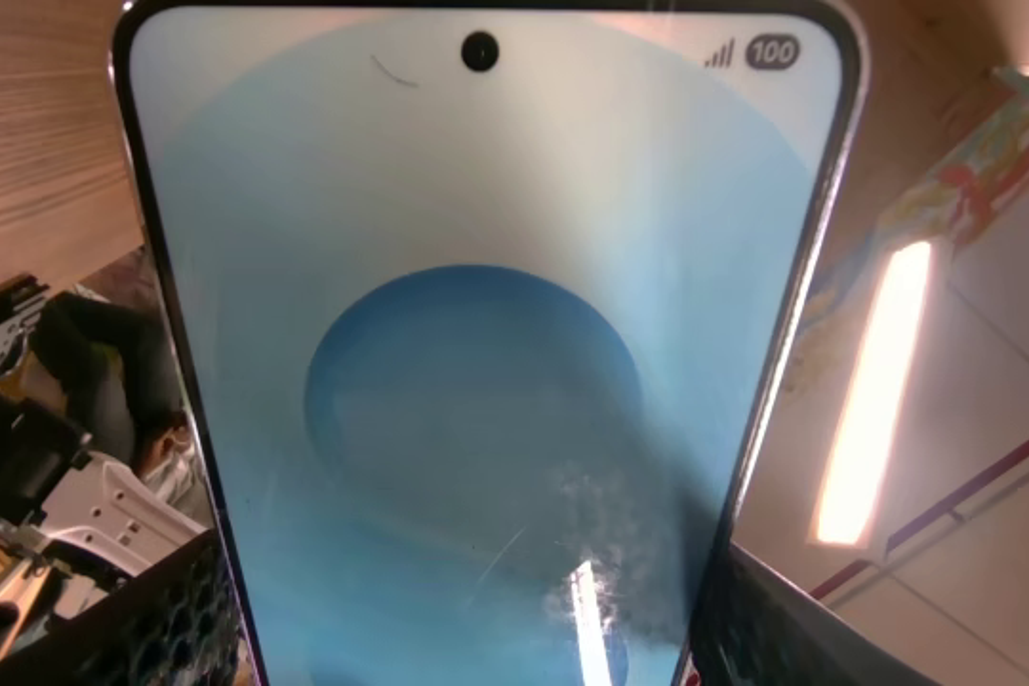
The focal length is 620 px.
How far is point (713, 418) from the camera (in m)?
0.07
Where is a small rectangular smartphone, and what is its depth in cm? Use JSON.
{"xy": [483, 197], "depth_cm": 6.5}
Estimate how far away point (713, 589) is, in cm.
8.5
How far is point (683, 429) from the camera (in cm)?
7.6
